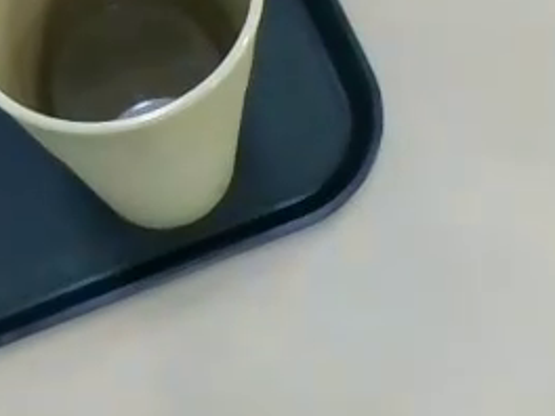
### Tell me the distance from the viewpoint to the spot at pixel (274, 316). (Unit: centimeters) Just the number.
34.1

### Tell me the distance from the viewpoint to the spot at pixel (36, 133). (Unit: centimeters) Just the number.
20.1

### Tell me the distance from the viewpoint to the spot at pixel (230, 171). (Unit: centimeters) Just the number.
33.3

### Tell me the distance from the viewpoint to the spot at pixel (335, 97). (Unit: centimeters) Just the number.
36.4

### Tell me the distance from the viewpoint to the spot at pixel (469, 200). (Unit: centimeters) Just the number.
35.8

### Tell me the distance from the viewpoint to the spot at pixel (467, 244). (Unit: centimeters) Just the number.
35.2

